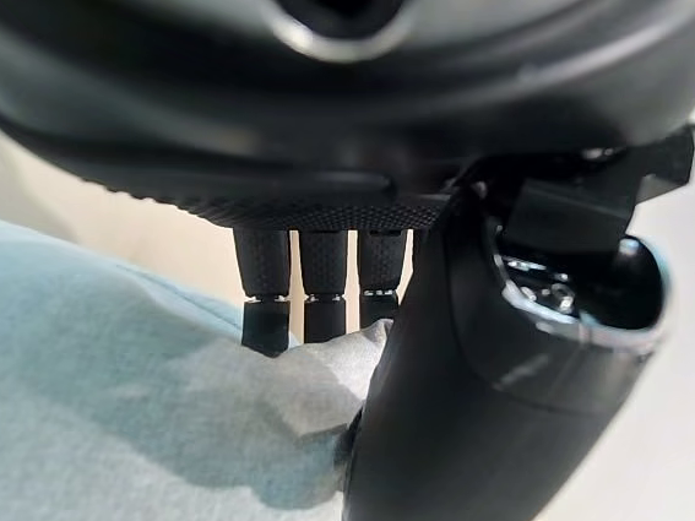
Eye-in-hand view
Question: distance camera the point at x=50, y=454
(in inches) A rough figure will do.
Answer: 4 inches

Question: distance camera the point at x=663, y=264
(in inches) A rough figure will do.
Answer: 2 inches

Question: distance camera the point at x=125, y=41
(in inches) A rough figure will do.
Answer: 2 inches

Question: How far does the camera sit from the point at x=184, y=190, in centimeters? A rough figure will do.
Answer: 6 centimeters

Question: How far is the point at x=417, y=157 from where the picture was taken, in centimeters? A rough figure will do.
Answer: 6 centimeters

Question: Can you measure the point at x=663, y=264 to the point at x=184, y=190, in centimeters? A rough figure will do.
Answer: 8 centimeters

